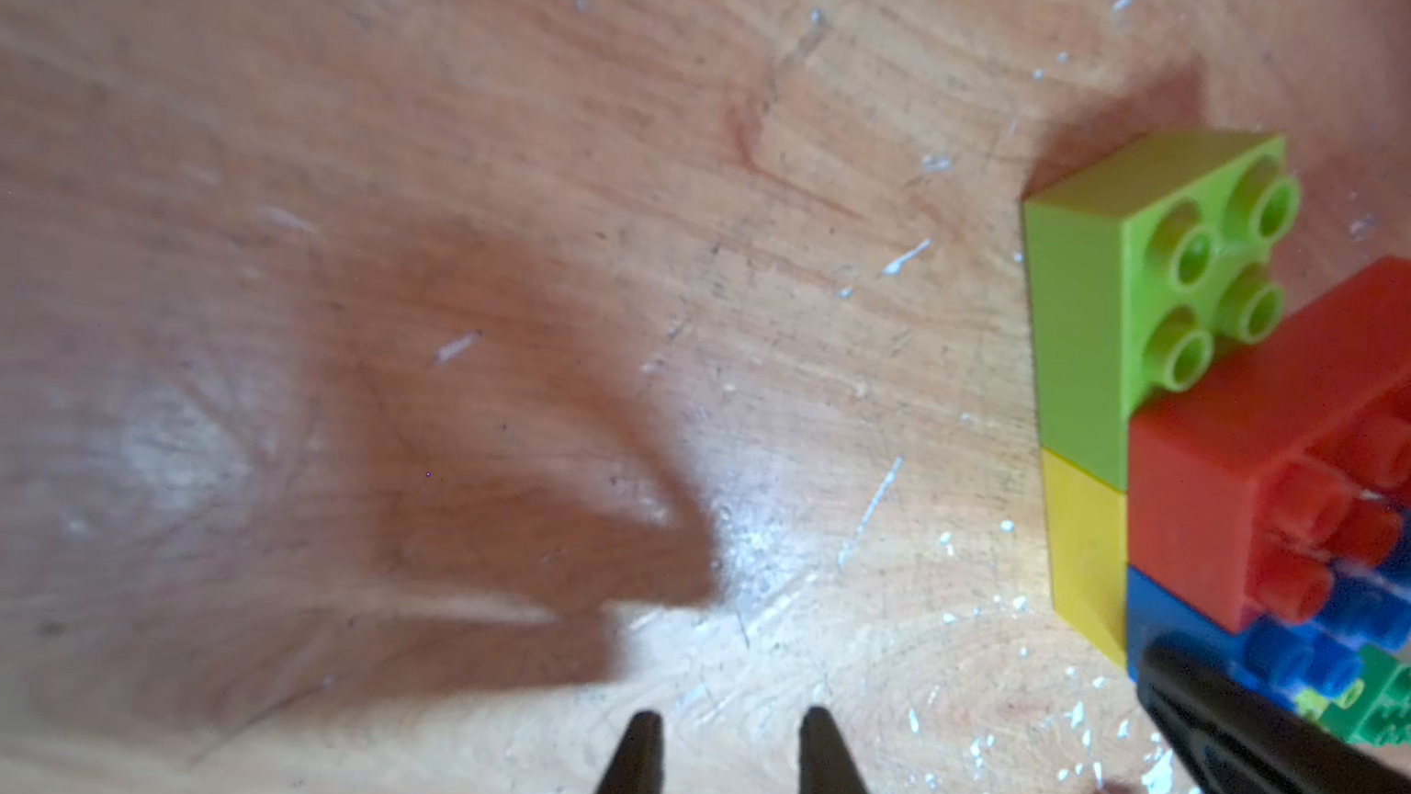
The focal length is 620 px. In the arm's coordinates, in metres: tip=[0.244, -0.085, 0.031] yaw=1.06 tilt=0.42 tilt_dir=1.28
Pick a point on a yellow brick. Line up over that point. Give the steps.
Yellow brick: pixel (1084, 507)
Where the gripper would land: (689, 661)
Gap right in the image: about 0.080 m
Gap up in the image: about 0.016 m
Image right, in the arm's axes = (cos(yaw), sin(yaw)) = (cos(1.06), sin(1.06)) = (0.489, 0.872)
Image up, in the arm's axes = (-sin(yaw), cos(yaw)) = (-0.872, 0.489)
Move = gap right * image right + gap up * image up = 0.080 * (0.489, 0.872) + 0.016 * (-0.872, 0.489) = (0.025, 0.078) m
Goal = tip + move = (0.244, -0.085) + (0.025, 0.078) = (0.269, -0.007) m
Length of the move = sqrt(0.025^2 + 0.078^2) = 0.082 m
Lined up before the move (within 0.02 m)? 0.082 >= 0.02, so no
